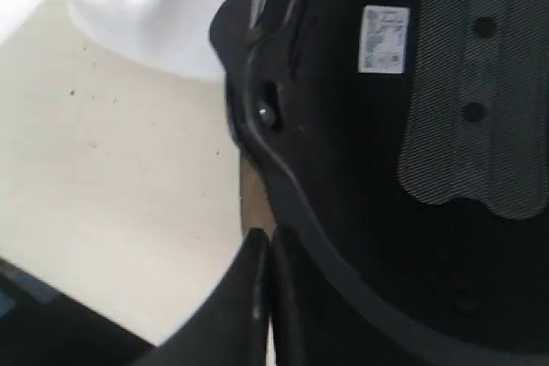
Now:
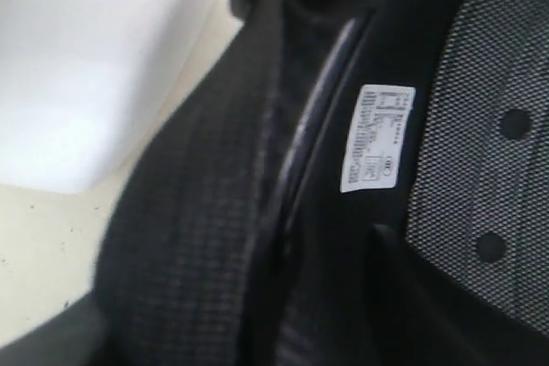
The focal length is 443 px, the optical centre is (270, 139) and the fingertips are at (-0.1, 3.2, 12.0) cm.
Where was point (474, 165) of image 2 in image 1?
[457, 56]
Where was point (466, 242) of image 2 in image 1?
[455, 108]
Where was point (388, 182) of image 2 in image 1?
[396, 69]
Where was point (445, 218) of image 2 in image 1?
[439, 91]
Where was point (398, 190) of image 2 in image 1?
[405, 75]
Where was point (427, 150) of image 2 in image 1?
[423, 47]
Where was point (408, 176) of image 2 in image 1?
[411, 66]
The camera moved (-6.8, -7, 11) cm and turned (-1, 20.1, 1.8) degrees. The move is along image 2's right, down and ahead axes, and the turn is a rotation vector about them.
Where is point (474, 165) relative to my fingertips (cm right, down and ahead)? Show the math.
Same point in image 1: (457, 56)
Lens distortion: small
Without the rotation = (457, 56) rotated by (1, -20.1, -1.8) degrees = (289, 52)
Parallax in x = 289 - 474 = -185 px
Pixels from centre = 289 - 270 = 19 px
Depth = (focal length * move right - pixels from centre * move ahead) / parallax = (443 * (-6.8) - 19 * 11) / (-185) = (-3012.4 - 209) / (-185) = -3221.4 / (-185) = 17.4 cm
Right of the camera = (x - centre x) * depth / focal length = (474 - 270) * 17.4 / 443 = 8.0 cm
Down from the camera = (y - centre y) * depth / focal length = (165 - 139) * 17.4 / 443 = 1.0 cm
From the fingertips = (right, down, depth) - fingertips = (8.0, 1.0, 17.4) - (-0.1, 3.2, 12.0) = (8.1, -2.2, 5.4) cm
Between the fingers? no
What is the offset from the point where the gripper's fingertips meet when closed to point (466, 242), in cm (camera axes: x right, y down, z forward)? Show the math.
Same point in image 1: (455, 108)
Lens distortion: small
Without the rotation = (455, 108) rotated by (1, -20.1, -1.8) degrees = (289, 100)
Parallax in x = 289 - 466 = -177 px
Pixels from centre = 289 - 270 = 19 px
Depth = (focal length * move right - pixels from centre * move ahead) / parallax = (443 * (-6.8) - 19 * 11) / (-177) = (-3012.4 - 209) / (-177) = -3221.4 / (-177) = 18.2 cm
Right of the camera = (x - centre x) * depth / focal length = (466 - 270) * 18.2 / 443 = 8.1 cm
Down from the camera = (y - centre y) * depth / focal length = (242 - 139) * 18.2 / 443 = 4.2 cm
From the fingertips = (right, down, depth) - fingertips = (8.1, 4.2, 18.2) - (-0.1, 3.2, 12.0) = (8.2, 1.0, 6.2) cm
Between the fingers? no
